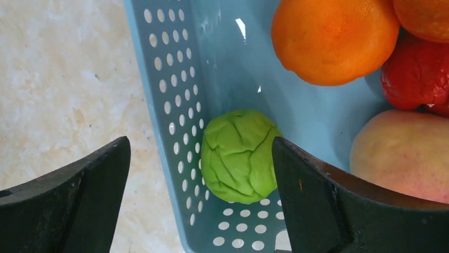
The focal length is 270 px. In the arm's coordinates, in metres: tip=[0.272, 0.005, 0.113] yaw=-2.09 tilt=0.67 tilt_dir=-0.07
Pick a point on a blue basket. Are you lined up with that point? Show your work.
Blue basket: pixel (162, 77)
Going straight down, the gripper lands at: (226, 113)
Error right in the image ≈ -0.036 m
Error up in the image ≈ 0.029 m
Image right, in the arm's axes = (cos(yaw), sin(yaw)) = (cos(-2.09), sin(-2.09)) = (-0.496, -0.868)
Image up, in the arm's axes = (-sin(yaw), cos(yaw)) = (0.868, -0.496)
Move = error right · image right + error up · image up = -0.036 · (-0.496, -0.868) + 0.029 · (0.868, -0.496) = (0.043, 0.017) m
New position = tip + move = (0.272, 0.005) + (0.043, 0.017) = (0.315, 0.022) m
Length of the move = √(0.043² + 0.017²) = 0.046 m
Lined up (within 0.02 m)? 0.046 ≥ 0.02, so no
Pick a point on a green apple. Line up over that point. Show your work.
Green apple: pixel (237, 155)
Going straight down, the gripper lands at: (226, 113)
Error right in the image ≈ 0.013 m
Error up in the image ≈ -0.021 m
Image right, in the arm's axes = (cos(yaw), sin(yaw)) = (cos(-2.09), sin(-2.09)) = (-0.496, -0.868)
Image up, in the arm's axes = (-sin(yaw), cos(yaw)) = (0.868, -0.496)
Move = error right · image right + error up · image up = 0.013 · (-0.496, -0.868) + (-0.021) · (0.868, -0.496) = (-0.025, -0.001) m
New position = tip + move = (0.272, 0.005) + (-0.025, -0.001) = (0.247, 0.004) m
Length of the move = √((-0.025)² + (-0.001)²) = 0.025 m
Lined up before the move (within 0.02 m)? 0.025 ≥ 0.02, so no
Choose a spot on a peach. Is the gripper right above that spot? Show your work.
Peach: pixel (416, 162)
Going straight down, the gripper lands at: (226, 113)
Error right in the image ≈ 0.114 m
Error up in the image ≈ -0.011 m
Image right, in the arm's axes = (cos(yaw), sin(yaw)) = (cos(-2.09), sin(-2.09)) = (-0.496, -0.868)
Image up, in the arm's axes = (-sin(yaw), cos(yaw)) = (0.868, -0.496)
Move = error right · image right + error up · image up = 0.114 · (-0.496, -0.868) + (-0.011) · (0.868, -0.496) = (-0.066, -0.093) m
New position = tip + move = (0.272, 0.005) + (-0.066, -0.093) = (0.206, -0.088) m
Length of the move = √((-0.066)² + (-0.093)²) = 0.114 m
Lined up (within 0.02 m)? 0.114 ≥ 0.02, so no
